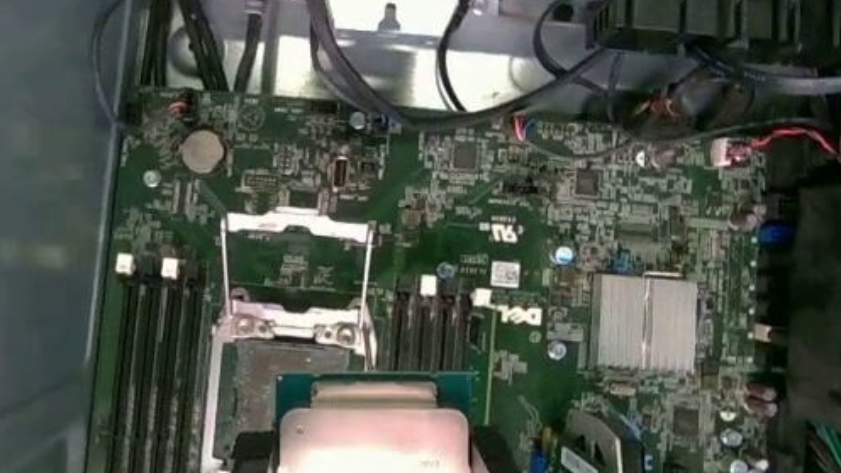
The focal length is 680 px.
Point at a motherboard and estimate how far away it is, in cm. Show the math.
Location: (294, 234)
Endpoints: (103, 308), (754, 324)
Span in the image = √((754 − 103)² + (324 − 308)²) = 651 px
Real span ≈ 30.2 cm
Depth = focal length × real span ÷ span in the image = 680 × 30.2 ÷ 651 = 31.5 cm
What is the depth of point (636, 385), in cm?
30.6
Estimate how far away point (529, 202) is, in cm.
31.5
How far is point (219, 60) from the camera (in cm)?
33.4
